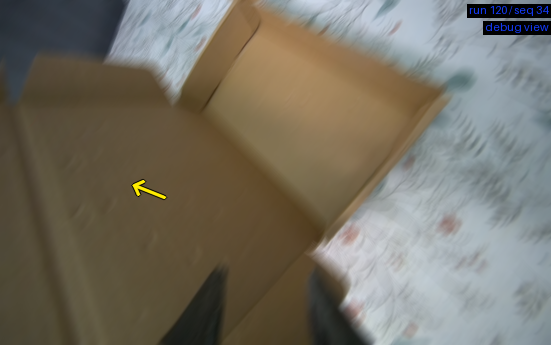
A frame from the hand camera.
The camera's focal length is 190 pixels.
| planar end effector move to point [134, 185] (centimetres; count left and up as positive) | [10.9, 0.2] |
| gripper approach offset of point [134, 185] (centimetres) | 8.0 |
